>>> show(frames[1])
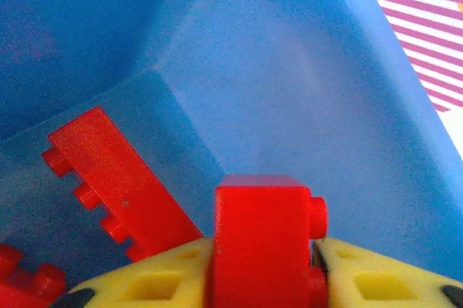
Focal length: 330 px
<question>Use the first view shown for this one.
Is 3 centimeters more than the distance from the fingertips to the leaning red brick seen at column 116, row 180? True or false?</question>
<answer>false</answer>
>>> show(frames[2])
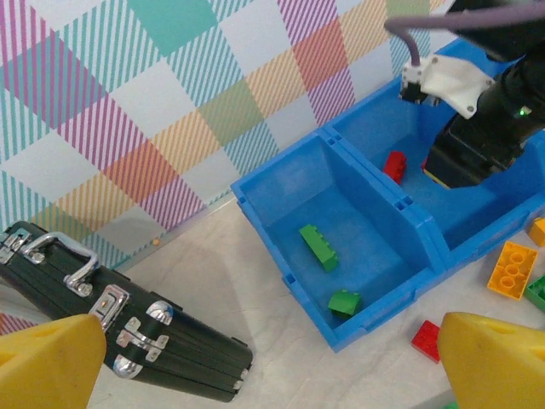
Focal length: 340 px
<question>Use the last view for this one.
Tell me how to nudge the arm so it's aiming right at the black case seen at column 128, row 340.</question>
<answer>left by 11.0 centimeters, down by 13.8 centimeters</answer>
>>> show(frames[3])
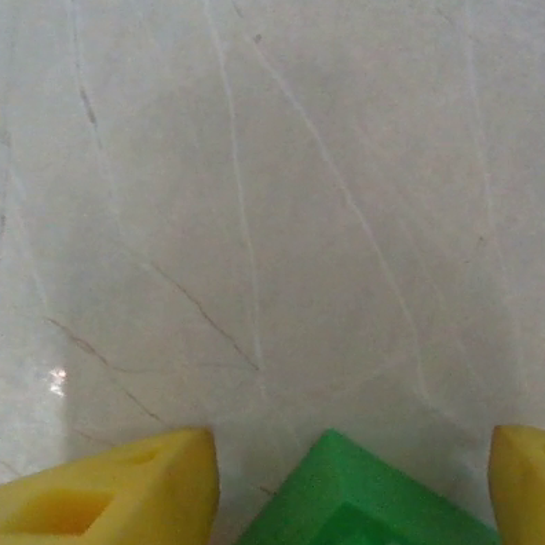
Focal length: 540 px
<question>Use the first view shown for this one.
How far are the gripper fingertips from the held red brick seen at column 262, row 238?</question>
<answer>2.7 centimeters</answer>
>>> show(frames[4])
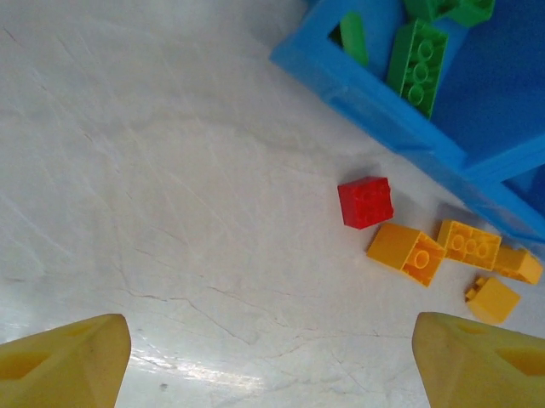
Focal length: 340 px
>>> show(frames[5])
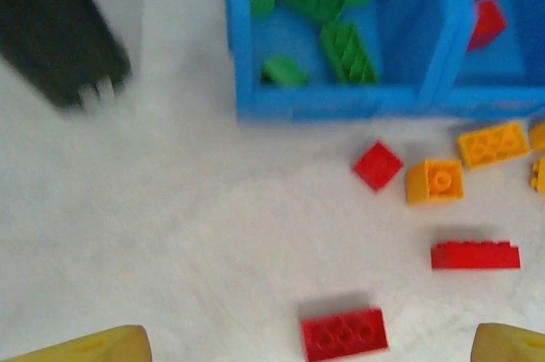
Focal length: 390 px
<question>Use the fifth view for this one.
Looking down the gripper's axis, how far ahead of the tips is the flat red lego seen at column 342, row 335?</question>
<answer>15.2 centimeters</answer>
